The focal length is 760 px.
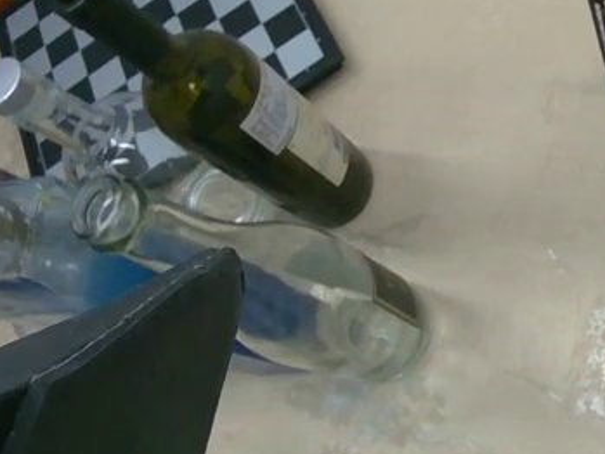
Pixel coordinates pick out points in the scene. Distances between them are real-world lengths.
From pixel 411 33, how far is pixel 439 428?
1.081ft

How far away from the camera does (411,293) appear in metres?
0.54

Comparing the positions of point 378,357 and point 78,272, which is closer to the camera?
point 78,272

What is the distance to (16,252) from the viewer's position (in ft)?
1.21

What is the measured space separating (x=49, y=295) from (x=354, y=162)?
26.6 centimetres

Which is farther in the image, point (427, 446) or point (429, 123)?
point (429, 123)

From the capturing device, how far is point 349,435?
56.4 centimetres

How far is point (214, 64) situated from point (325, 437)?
0.936 ft

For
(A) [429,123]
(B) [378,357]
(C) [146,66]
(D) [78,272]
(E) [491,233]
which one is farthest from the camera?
(A) [429,123]

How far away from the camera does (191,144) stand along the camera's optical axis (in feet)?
1.58

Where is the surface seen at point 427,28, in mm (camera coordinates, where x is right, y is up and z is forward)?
(108, 172, 637)

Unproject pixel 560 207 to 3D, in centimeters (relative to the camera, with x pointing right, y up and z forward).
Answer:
(19.0, 1.4, 53.4)

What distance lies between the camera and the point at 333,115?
65.5cm

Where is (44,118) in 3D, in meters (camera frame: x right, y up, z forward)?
(-0.153, 0.067, 0.494)

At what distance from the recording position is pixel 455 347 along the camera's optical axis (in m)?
0.54

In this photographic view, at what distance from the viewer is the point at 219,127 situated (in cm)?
46.7

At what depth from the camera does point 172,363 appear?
0.13 metres

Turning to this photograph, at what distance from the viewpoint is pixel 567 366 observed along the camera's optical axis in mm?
500

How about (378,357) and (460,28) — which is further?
(460,28)

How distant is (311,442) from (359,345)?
135 mm

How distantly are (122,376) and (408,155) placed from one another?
50.9cm

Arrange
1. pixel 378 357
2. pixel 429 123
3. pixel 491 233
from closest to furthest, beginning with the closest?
pixel 378 357 < pixel 491 233 < pixel 429 123

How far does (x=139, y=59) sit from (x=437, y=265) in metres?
0.26
